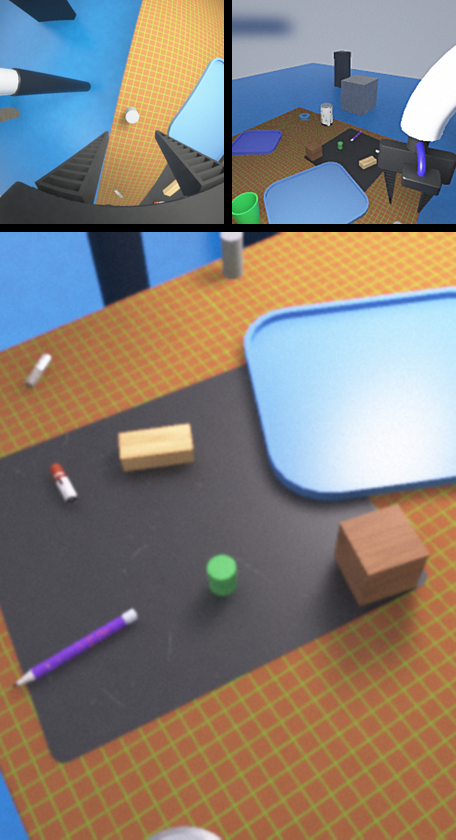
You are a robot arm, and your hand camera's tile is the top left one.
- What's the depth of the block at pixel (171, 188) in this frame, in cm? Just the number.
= 27.3
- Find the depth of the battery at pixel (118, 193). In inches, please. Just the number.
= 11.9
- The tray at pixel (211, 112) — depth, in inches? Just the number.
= 9.2
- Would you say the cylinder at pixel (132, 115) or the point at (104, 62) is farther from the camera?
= point at (104, 62)
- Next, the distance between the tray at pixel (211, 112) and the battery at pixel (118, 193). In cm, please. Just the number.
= 36.4
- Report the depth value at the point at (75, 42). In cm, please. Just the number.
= 95.3
